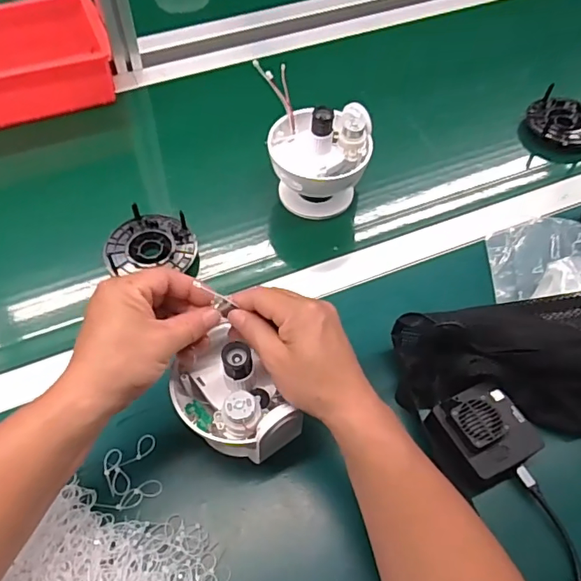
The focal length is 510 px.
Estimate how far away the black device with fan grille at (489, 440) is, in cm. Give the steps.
Opposite edges: (438, 465), (526, 419)
Real span ≈ 9.1 cm
Span in pixels = sqrt((526 - 438)^2 + (465 - 419)^2) = 99 px
Depth = focal length * real span / span in pixels = 510 * 9.1 / 99 = 46.9 cm
